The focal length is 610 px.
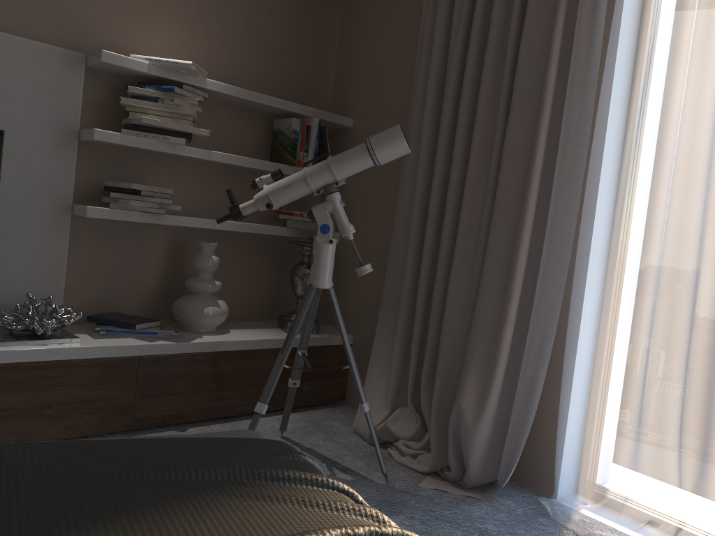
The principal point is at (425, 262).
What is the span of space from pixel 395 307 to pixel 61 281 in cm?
149

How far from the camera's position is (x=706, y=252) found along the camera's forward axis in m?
1.99

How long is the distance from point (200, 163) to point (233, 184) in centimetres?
21

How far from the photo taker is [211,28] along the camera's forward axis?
3095 mm

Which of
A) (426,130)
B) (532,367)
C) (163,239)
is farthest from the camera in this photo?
(163,239)

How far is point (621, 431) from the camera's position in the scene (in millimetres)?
2256

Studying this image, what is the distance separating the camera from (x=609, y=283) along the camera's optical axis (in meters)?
2.25

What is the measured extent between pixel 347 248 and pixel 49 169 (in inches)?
58.1

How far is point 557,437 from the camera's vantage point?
7.96 ft

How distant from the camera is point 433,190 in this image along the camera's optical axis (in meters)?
2.77

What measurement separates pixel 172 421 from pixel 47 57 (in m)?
1.64

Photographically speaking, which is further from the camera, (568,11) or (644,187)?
(568,11)

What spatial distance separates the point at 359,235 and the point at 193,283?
0.92 m

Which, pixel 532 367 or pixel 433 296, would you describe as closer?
pixel 532 367

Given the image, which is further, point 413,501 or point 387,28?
point 387,28

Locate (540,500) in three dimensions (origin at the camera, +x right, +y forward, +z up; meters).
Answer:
(0.45, 2.41, -0.93)

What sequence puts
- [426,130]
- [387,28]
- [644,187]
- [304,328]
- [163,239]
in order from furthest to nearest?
[387,28], [163,239], [426,130], [304,328], [644,187]

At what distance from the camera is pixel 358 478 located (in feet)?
7.99

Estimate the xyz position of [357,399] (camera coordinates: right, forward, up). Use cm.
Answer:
(-37, 334, -75)

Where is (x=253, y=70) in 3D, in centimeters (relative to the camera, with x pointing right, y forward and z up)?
(-91, 328, 102)

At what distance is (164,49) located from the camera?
9.67 feet

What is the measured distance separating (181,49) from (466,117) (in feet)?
4.80

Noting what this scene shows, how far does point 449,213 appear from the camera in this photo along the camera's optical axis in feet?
8.81
